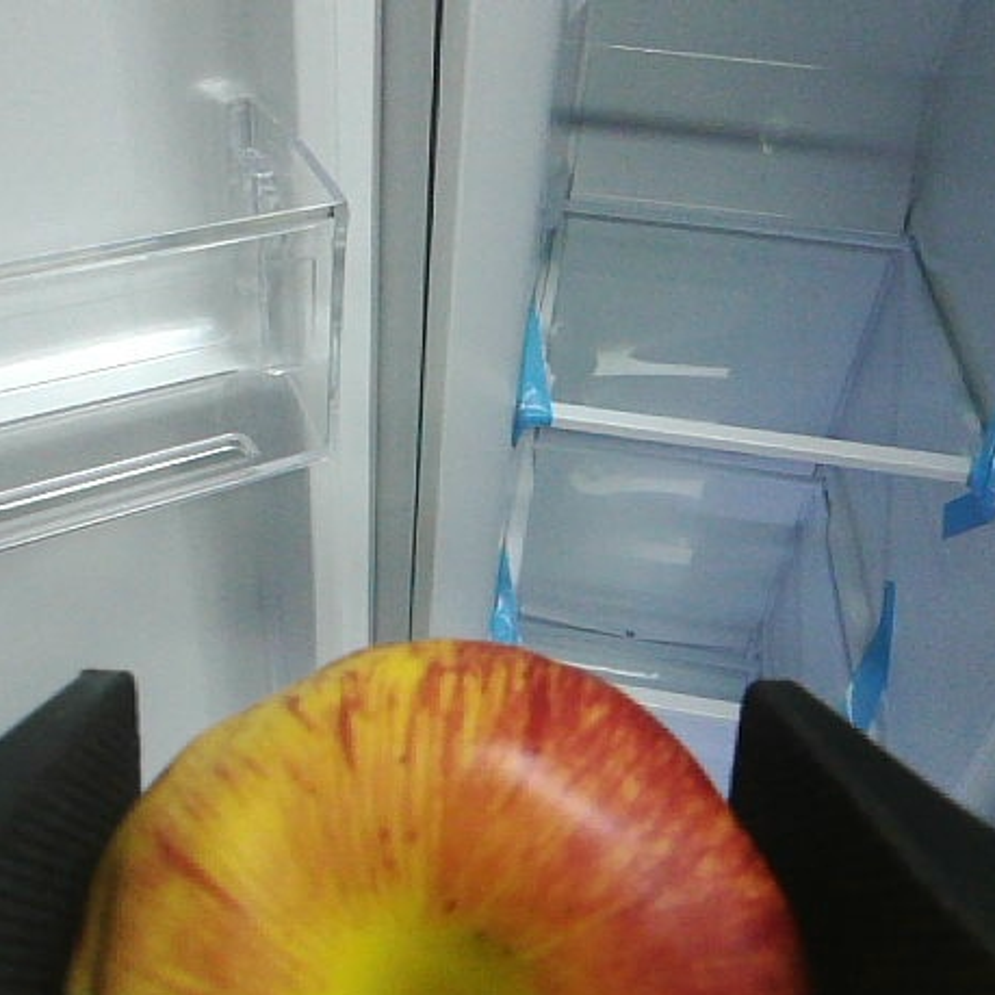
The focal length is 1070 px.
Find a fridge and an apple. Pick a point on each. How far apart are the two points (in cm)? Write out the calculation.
Fridge: pixel (217, 345), depth ≈ 35.4 cm
Apple: pixel (443, 840), depth ≈ 9.0 cm
Offset across the image ≈ 10.5 cm
Depth offset = 35.4 - 9.0 = 26.4 cm
Total distance = √(offset across the image² + depth offset²) = √(10.5² + 26.4²) = 28.4 cm
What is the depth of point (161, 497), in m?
0.30
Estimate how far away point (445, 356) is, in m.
0.45
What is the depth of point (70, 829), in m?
0.10
